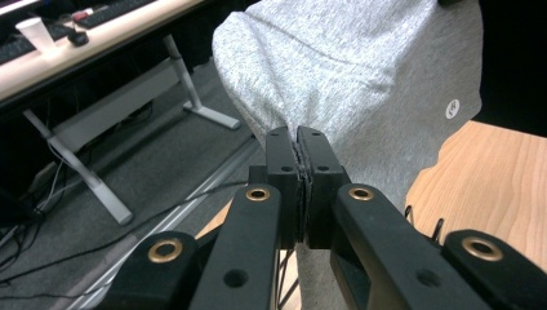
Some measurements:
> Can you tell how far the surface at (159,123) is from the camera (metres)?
It's roughly 1.884 m from the lens.
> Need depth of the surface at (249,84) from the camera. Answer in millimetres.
160 mm, roughly.
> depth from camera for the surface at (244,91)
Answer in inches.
The camera is 6.3 in from the surface at (244,91).
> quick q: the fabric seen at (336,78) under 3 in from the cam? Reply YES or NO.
NO
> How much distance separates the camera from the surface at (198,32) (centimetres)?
Maybe 218.5 cm.
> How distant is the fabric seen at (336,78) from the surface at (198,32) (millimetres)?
The distance is about 2299 mm.
